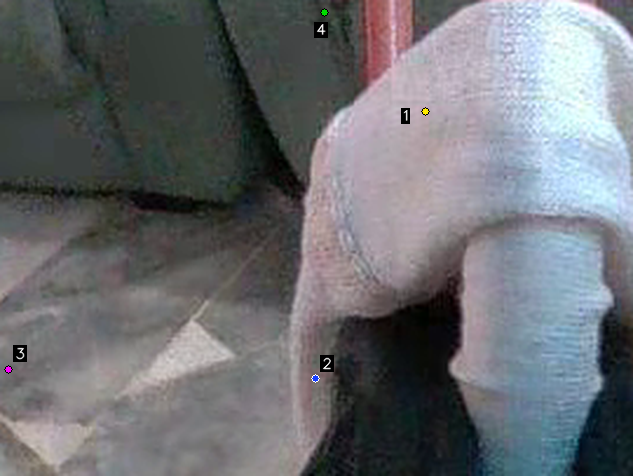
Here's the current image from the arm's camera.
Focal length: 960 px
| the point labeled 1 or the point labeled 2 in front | The point labeled 1 |
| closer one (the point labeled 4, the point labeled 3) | The point labeled 4 |
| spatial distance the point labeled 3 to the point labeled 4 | 23.8 inches |
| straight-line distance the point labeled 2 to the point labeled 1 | 1.3 inches |
